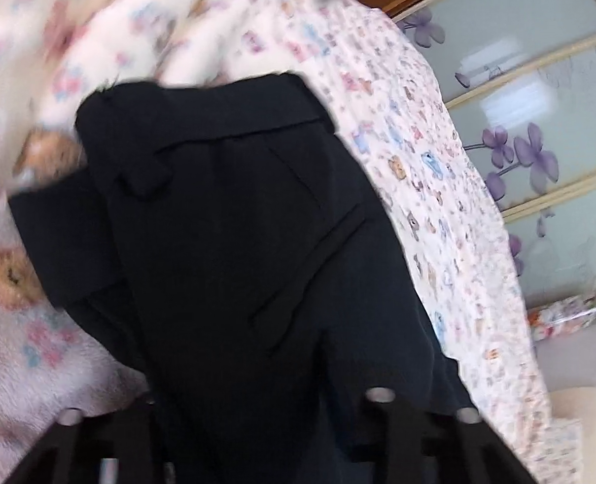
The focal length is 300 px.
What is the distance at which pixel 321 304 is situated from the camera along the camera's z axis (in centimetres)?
12.7

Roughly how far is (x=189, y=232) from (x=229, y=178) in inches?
1.18

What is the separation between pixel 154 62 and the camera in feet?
0.432

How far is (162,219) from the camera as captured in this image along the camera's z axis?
0.300ft

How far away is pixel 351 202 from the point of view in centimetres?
16.7

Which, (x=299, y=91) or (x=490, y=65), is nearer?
(x=299, y=91)

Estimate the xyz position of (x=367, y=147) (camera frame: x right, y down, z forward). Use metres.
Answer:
(0.074, -0.100, 0.305)

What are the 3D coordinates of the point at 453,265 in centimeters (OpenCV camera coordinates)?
(23.0, 3.0, 40.3)

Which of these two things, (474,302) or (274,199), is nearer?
(274,199)

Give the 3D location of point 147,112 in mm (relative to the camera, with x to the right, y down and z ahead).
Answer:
(-55, -50, 95)

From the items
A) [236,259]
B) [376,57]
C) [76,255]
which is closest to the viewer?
[76,255]

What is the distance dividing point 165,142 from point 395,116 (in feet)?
1.306

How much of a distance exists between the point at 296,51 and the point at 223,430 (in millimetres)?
303

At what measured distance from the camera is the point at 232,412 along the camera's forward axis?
0.279 feet

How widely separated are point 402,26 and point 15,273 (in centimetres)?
240.0

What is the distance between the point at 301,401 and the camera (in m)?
0.101

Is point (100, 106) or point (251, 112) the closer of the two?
point (100, 106)

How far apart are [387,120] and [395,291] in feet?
0.942

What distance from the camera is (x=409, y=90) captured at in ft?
1.818

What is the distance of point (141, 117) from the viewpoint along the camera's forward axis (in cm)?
9.3

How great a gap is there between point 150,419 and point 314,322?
0.245 feet

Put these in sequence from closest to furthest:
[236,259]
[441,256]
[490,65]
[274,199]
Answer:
[236,259], [274,199], [441,256], [490,65]

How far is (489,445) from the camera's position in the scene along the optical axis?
5.0 centimetres
